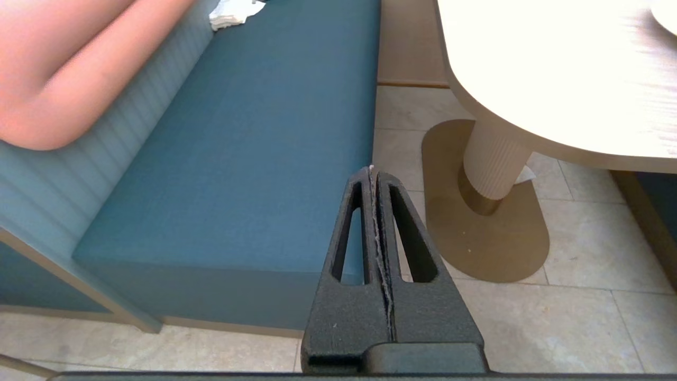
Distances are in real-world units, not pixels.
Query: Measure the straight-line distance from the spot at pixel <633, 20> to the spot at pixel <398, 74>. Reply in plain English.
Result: About 114.6 cm, straight-line.
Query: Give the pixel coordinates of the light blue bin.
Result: This photo doesn't show any light blue bin.
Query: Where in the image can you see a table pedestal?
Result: <495, 163>
